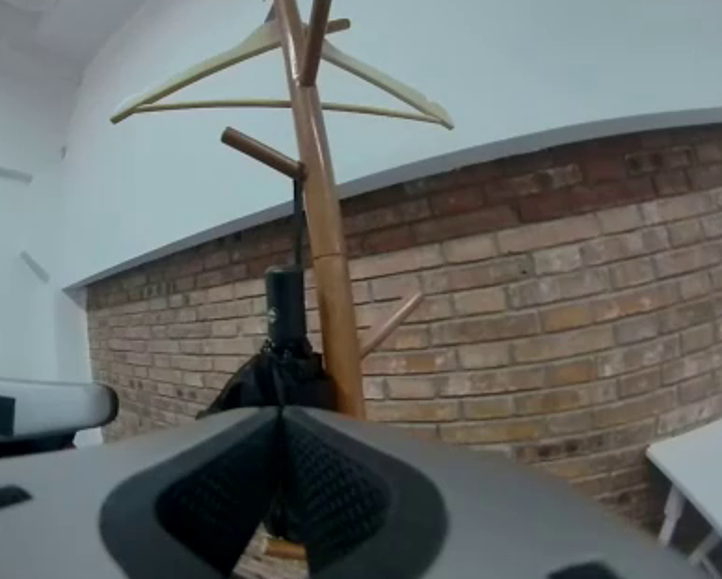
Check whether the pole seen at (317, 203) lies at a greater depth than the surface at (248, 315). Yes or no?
no
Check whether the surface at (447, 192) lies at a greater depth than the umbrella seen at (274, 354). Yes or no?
yes
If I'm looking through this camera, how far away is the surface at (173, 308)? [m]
0.893 m
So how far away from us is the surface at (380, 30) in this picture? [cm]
54.7 cm
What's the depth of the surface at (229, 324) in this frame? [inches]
32.1 in
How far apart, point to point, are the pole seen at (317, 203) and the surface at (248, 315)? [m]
0.642 m
